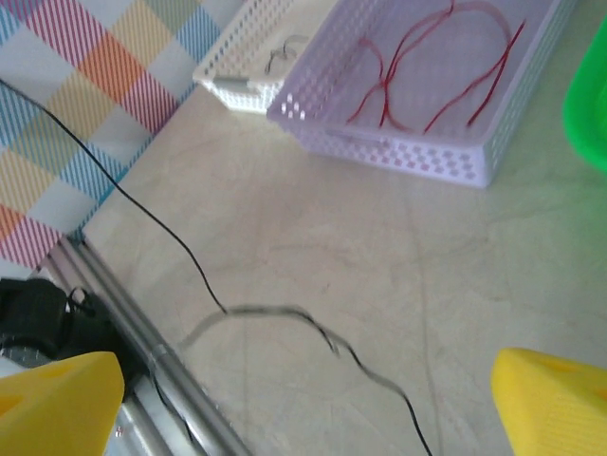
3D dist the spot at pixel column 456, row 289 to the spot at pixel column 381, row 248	8.3 centimeters
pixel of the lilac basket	column 398, row 157
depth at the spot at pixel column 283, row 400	35.3 centimeters
